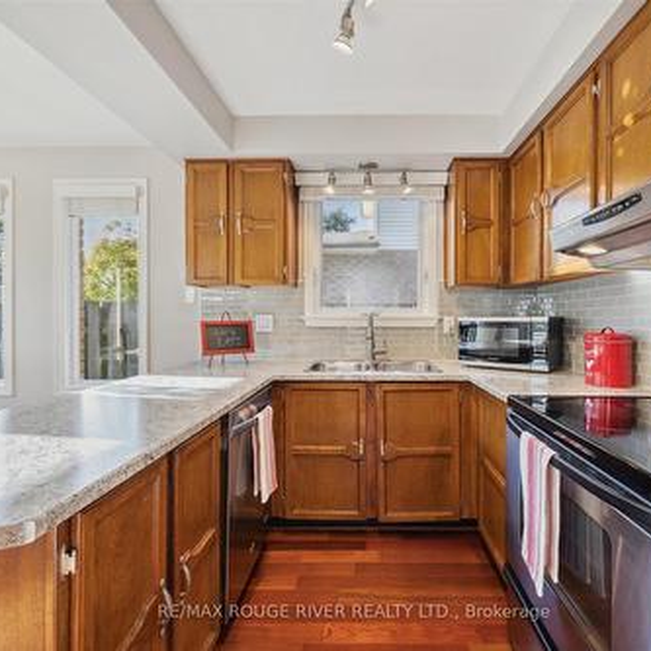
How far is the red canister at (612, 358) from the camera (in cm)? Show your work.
Edge pixels: (609, 328), (609, 388)
True size ≈ 25.7 cm
Apparent size = 388 − 328 = 60 px
Focal length ≈ 460 px
Depth = focal length × true size ÷ apparent size = 460 × 25.7 ÷ 60 = 197.0 cm
